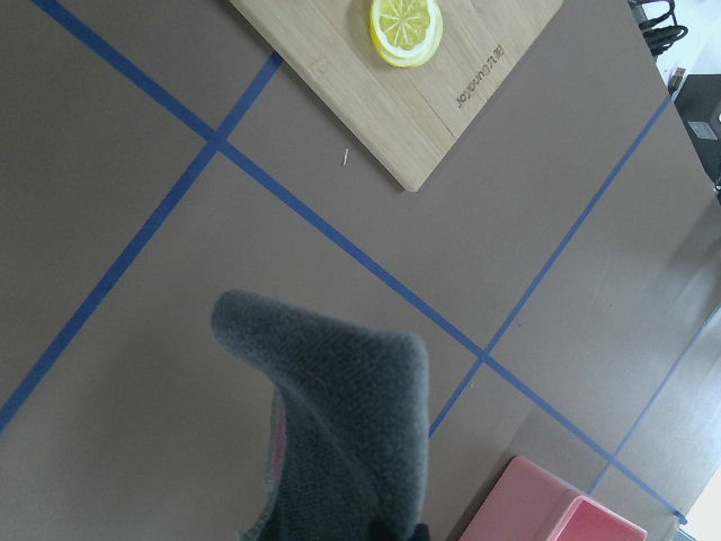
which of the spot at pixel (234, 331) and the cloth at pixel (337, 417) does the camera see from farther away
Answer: The spot at pixel (234, 331).
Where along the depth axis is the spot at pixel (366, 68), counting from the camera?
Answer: Approximately 42.7 cm.
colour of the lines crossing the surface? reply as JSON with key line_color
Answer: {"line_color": "blue"}
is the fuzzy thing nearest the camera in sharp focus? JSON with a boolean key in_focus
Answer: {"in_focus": false}
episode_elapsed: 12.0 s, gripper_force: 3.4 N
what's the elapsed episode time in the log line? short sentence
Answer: The elapsed episode time is 12.0 s.
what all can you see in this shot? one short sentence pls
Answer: A wooden board with a lemon slice on it, a dark fuzzy cloth-like item, a pink box-like object, and some dark items at the upper right edge, all on a surface marked with crossing lines.
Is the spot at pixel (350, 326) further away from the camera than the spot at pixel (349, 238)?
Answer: No.
